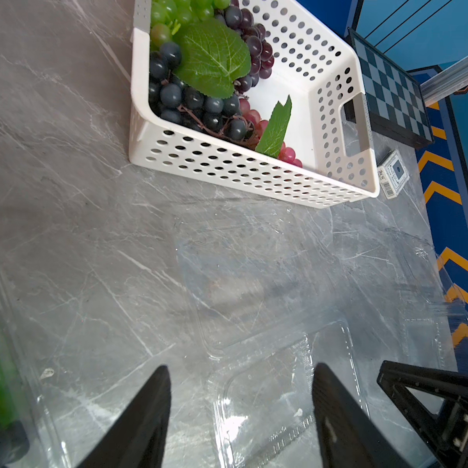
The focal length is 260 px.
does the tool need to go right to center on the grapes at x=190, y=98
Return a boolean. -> False
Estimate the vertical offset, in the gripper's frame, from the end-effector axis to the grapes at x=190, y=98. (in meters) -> 0.081 up
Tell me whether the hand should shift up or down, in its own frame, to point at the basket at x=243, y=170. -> up
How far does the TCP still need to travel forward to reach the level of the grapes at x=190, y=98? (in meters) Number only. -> 0.186
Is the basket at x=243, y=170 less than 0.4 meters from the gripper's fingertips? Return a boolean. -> True
